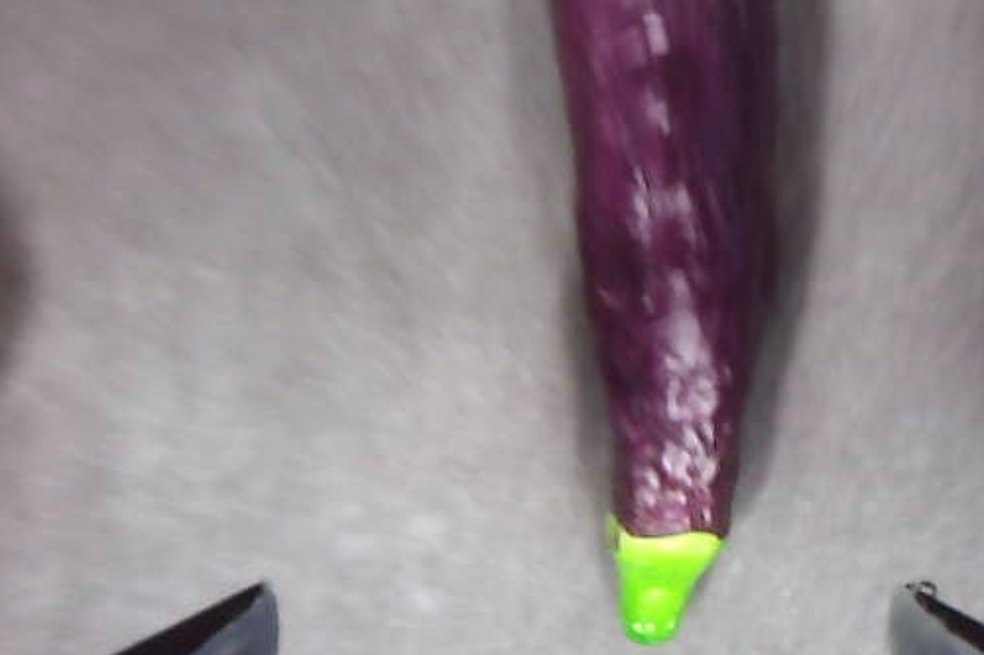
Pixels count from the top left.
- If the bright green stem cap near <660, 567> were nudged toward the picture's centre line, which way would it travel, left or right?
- Left.
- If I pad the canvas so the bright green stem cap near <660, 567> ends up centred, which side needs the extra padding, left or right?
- Right.
